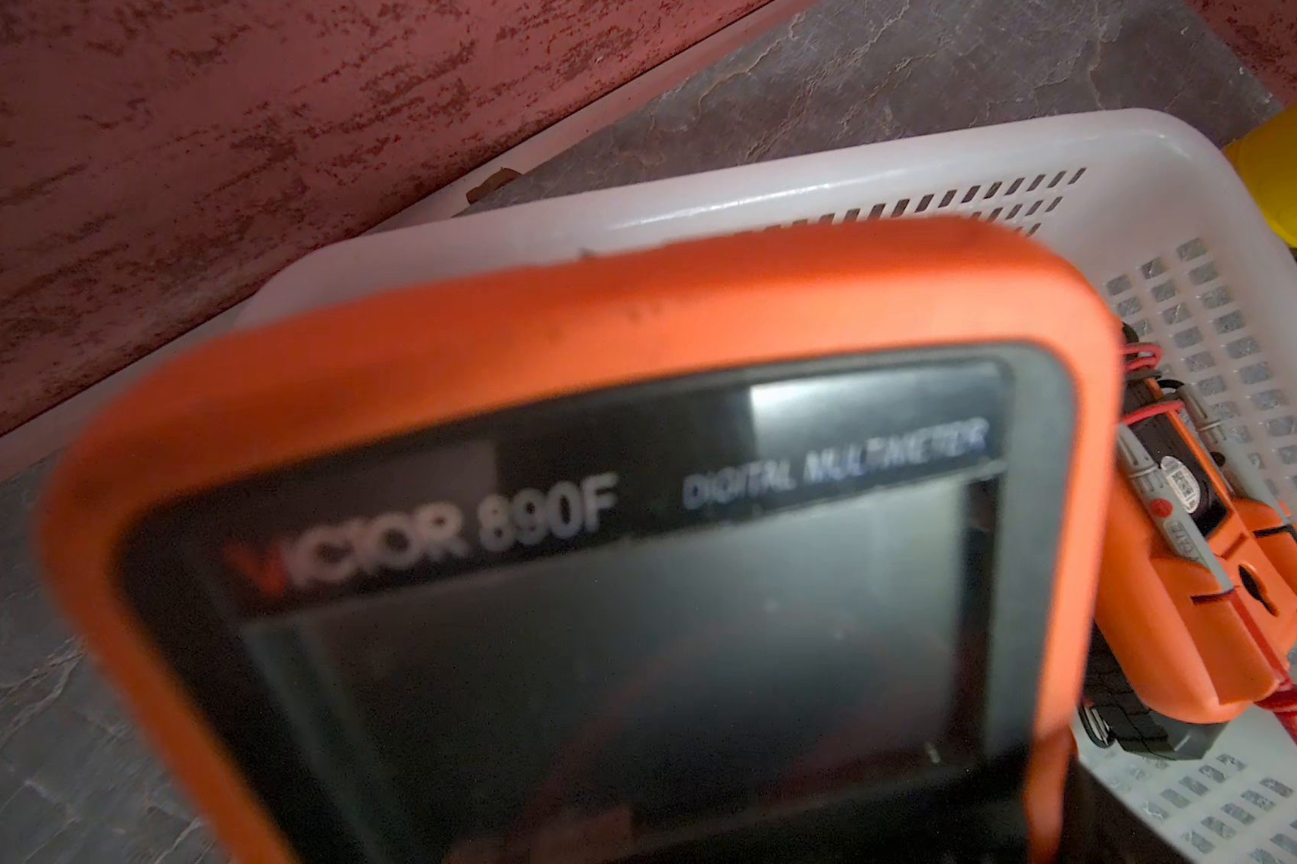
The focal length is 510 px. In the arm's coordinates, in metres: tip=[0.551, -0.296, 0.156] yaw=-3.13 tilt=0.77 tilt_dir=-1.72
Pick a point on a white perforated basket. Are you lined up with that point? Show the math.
White perforated basket: pixel (1130, 195)
Going straight down, the gripper lands at: (665, 621)
Gap right in the picture ≈ 0.186 m
Gap up in the picture ≈ 0.162 m
Picture right, in the arm's axes = (cos(yaw), sin(yaw)) = (cos(-3.13), sin(-3.13)) = (-1.000, -0.012)
Picture up, in the arm's axes = (-sin(yaw), cos(yaw)) = (0.012, -1.000)
Move = gap right × picture right + gap up × picture up = 0.186 × (-1.000, -0.012) + 0.162 × (0.012, -1.000) = (-0.184, -0.164) m
Target = tip + move = (0.551, -0.296) + (-0.184, -0.164) = (0.367, -0.460) m
Distance to move = √((-0.184)² + (-0.164)²) = 0.246 m
Lined up (within 0.02 m)? 0.246 ≥ 0.02, so no
